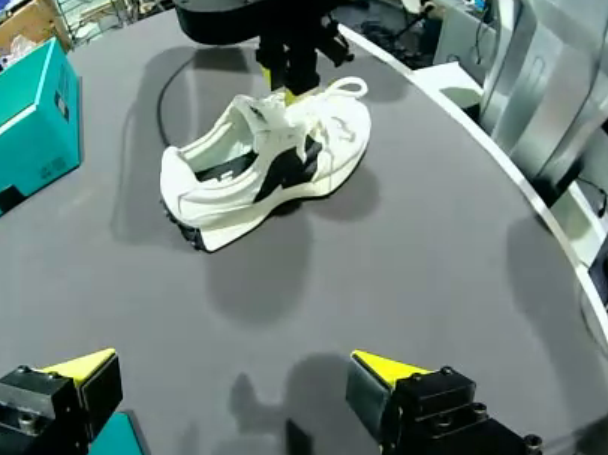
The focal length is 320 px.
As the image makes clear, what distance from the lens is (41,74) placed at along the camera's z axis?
0.498 meters

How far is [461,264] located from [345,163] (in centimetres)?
19.1

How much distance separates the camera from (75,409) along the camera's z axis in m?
0.059

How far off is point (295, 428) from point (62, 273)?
353 millimetres

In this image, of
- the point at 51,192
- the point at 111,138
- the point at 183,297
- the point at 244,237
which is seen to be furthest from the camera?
the point at 111,138

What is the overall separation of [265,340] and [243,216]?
0.452ft

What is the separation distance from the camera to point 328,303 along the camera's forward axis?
0.330 m

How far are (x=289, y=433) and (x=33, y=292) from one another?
38.2cm

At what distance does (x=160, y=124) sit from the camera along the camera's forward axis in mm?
468

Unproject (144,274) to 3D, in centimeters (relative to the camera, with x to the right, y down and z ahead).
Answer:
(-18.7, 5.6, 33.7)

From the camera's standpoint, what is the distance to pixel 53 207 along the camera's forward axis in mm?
384

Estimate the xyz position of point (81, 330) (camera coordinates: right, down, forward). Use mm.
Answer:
(-261, 124, 296)

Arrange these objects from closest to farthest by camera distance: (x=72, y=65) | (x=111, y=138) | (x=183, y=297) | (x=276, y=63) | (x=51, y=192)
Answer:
(x=276, y=63) < (x=183, y=297) < (x=51, y=192) < (x=111, y=138) < (x=72, y=65)

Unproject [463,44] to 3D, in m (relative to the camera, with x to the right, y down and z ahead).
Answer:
(0.673, -0.723, 0.998)

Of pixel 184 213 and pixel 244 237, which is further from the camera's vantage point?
pixel 244 237

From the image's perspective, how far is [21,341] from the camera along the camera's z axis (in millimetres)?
276

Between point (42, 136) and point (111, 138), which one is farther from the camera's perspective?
point (111, 138)

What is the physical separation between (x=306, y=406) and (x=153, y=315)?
19.3cm

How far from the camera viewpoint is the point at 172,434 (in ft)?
0.819

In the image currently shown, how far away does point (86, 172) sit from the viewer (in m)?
0.419

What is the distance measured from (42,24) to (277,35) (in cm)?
351.6

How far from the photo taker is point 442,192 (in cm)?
40.9

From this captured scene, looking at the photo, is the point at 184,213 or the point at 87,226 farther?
the point at 87,226
